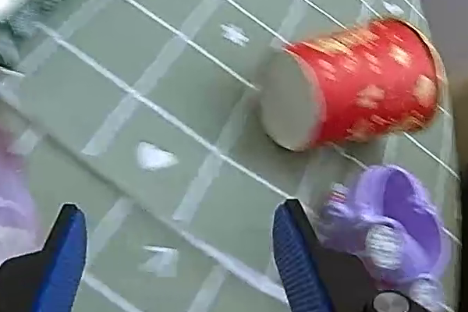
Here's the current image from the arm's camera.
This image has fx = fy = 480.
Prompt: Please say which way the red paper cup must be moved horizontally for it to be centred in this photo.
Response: left

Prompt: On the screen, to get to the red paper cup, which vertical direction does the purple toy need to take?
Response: up

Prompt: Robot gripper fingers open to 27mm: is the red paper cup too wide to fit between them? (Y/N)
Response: Y

